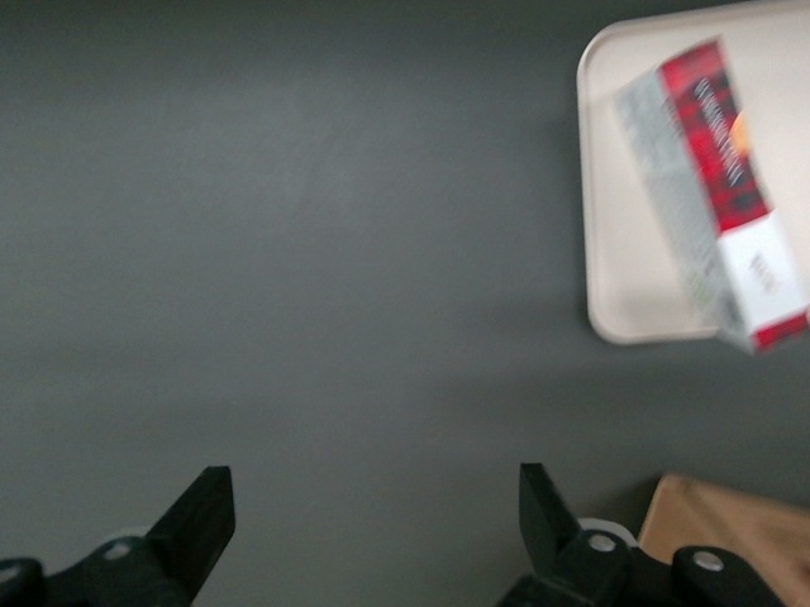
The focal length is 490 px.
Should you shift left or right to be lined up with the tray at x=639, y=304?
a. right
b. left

a. right

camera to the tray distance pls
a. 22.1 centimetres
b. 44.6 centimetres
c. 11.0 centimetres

b. 44.6 centimetres

